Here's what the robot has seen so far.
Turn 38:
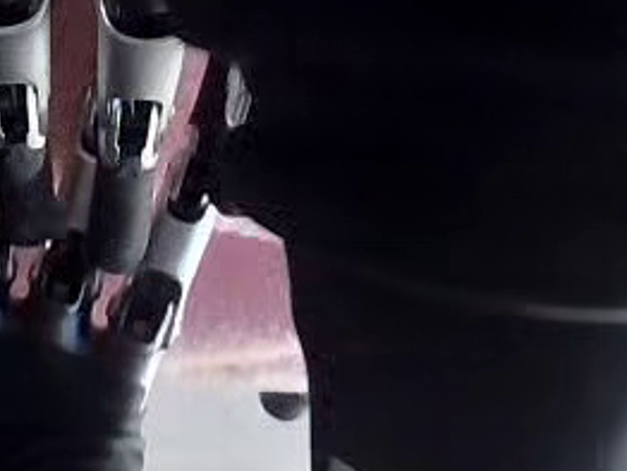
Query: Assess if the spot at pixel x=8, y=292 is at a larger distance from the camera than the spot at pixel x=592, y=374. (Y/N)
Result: Y
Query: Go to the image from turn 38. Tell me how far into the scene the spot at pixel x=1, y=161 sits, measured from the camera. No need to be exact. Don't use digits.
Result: fifteen centimetres
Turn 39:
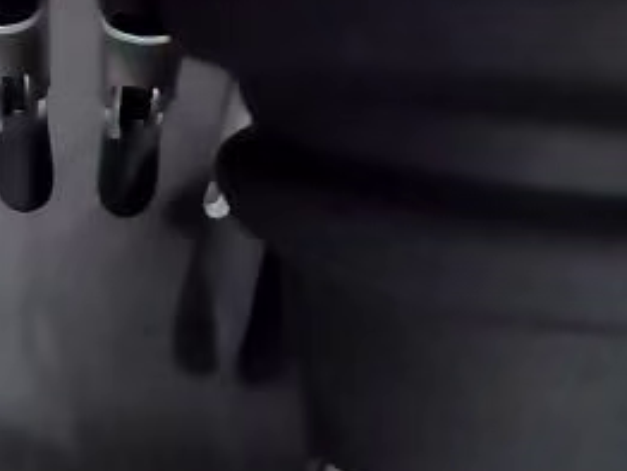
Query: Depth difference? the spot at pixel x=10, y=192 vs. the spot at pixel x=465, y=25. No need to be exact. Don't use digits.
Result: ten centimetres
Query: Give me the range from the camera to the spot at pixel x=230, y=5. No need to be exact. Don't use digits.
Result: five centimetres
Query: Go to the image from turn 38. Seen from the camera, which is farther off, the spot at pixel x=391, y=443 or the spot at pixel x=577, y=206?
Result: the spot at pixel x=391, y=443
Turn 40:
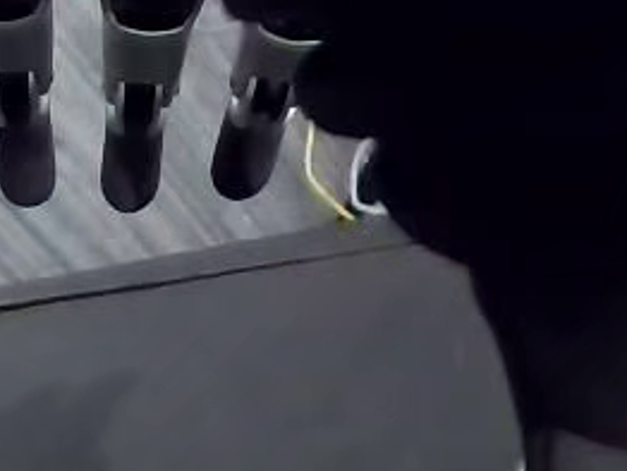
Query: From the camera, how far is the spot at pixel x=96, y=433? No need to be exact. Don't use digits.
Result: twenty-two centimetres
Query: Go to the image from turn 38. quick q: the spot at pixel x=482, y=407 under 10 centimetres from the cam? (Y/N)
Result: Y
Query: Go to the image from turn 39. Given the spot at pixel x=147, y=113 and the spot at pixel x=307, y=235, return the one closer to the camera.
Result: the spot at pixel x=307, y=235
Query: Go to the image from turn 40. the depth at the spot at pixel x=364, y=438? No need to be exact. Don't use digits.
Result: seventeen centimetres
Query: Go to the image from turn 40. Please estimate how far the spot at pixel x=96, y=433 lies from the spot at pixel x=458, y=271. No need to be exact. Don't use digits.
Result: twelve centimetres
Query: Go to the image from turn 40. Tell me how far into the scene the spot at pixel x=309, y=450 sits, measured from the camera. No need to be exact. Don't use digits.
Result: seventeen centimetres
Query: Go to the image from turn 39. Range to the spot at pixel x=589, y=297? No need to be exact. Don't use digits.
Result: five centimetres
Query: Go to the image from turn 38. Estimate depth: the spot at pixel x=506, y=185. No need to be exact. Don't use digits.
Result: six centimetres
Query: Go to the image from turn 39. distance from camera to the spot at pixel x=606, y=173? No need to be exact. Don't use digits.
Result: five centimetres
